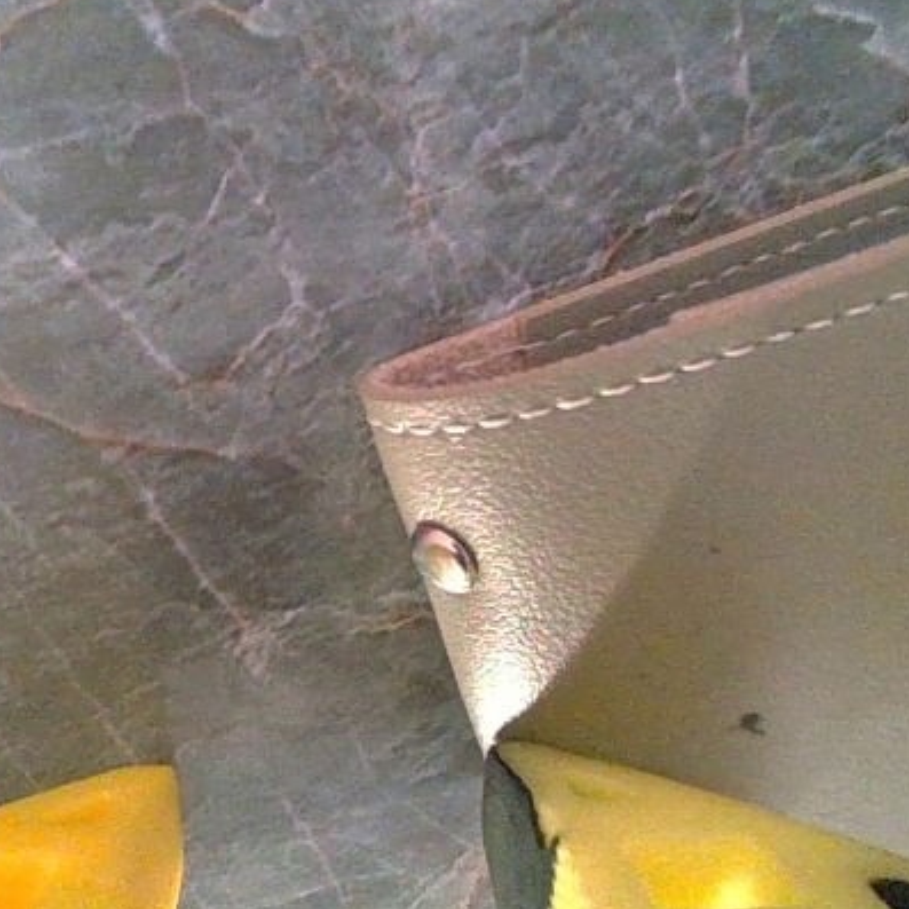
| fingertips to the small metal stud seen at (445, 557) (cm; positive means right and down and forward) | [+0.9, -3.0, -0.4] |
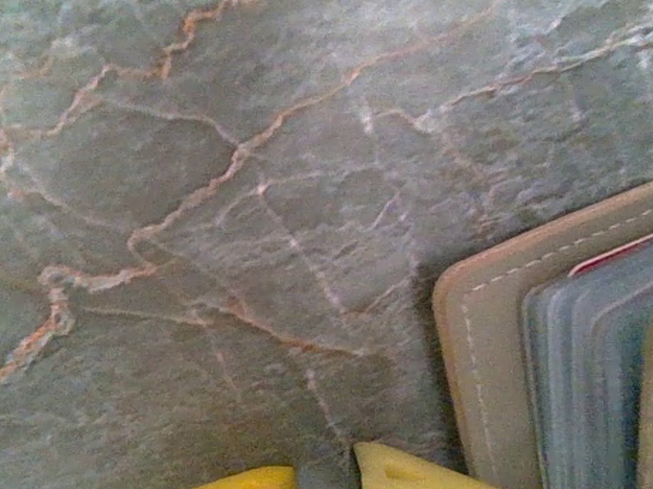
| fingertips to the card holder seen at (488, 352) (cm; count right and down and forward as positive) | [+2.6, -2.3, +0.2] |
